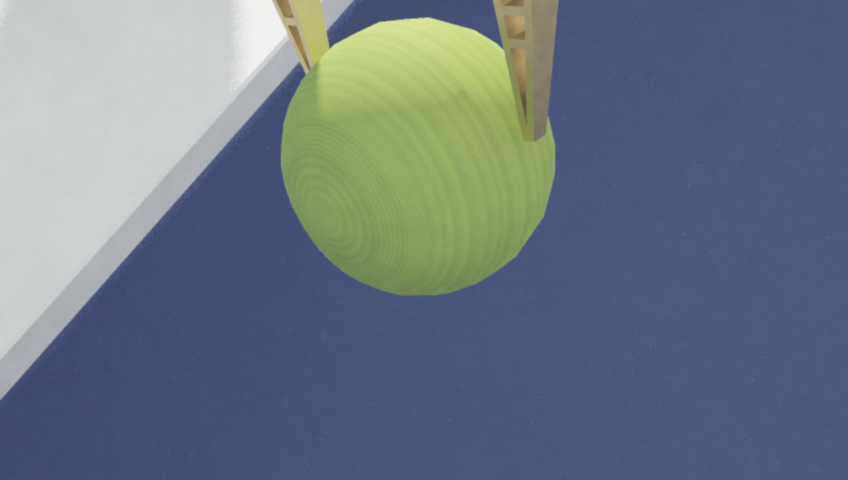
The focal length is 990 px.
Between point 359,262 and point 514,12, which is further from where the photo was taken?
point 359,262

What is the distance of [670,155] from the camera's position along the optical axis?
1.287 meters

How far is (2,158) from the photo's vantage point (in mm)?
553

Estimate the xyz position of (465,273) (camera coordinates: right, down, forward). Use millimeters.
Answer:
(12, 10, 282)

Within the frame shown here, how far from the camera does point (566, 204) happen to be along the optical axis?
1265mm

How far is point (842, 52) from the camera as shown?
1.339m

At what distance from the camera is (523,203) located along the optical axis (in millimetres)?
276

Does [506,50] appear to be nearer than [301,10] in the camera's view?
Yes

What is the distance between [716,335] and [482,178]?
0.982 meters

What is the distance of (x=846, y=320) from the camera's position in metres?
1.179

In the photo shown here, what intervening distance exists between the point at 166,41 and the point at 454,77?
36.1 centimetres

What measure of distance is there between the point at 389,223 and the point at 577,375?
936 millimetres

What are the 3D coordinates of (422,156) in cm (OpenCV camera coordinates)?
(0.0, -2.2, 26.0)

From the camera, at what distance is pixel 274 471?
1140 millimetres

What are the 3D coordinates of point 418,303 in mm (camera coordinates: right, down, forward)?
(-7, 78, 1219)

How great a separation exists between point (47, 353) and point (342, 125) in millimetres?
1063

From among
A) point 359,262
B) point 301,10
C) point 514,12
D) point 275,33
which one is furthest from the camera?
point 275,33

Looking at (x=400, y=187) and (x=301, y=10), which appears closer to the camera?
(x=400, y=187)

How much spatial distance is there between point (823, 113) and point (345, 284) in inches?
26.08

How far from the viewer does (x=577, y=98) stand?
133.2 centimetres

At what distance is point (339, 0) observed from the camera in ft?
1.992

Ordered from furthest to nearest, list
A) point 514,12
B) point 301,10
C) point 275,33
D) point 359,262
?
1. point 275,33
2. point 301,10
3. point 359,262
4. point 514,12

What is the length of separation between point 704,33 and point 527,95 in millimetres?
1188
